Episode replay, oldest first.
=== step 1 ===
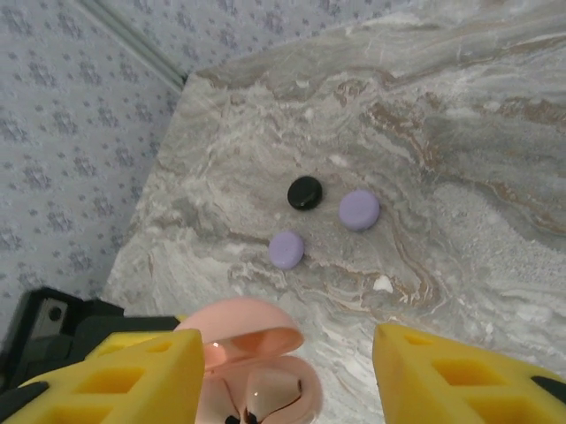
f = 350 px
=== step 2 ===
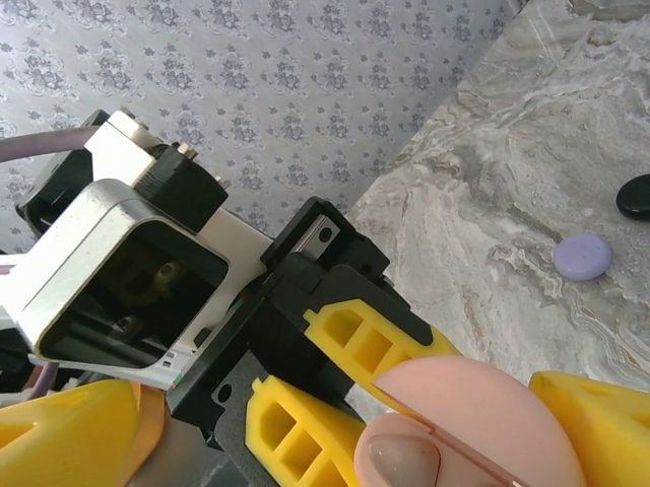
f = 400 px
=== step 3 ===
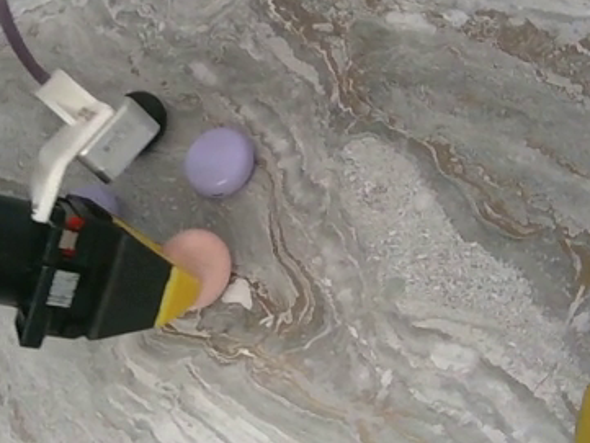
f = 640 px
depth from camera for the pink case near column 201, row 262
38.9 centimetres
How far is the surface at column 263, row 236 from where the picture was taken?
41.4 centimetres
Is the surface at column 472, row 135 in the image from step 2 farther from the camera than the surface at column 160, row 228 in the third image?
yes
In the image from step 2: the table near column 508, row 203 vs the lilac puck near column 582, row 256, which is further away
the table
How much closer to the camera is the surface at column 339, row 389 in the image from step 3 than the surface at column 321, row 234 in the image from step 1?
7.6 centimetres
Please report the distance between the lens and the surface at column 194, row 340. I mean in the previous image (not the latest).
15.0 centimetres
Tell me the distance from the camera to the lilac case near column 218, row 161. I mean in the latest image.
42.4 centimetres
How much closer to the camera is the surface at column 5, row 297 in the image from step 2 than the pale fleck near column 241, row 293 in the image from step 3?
31.3 centimetres
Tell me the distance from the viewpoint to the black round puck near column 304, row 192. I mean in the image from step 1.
45.7 centimetres
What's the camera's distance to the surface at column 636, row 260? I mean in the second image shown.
36.5 centimetres
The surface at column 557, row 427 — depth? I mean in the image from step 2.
7.3 centimetres
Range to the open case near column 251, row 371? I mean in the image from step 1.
10.7 centimetres
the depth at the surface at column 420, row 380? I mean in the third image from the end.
6.4 centimetres
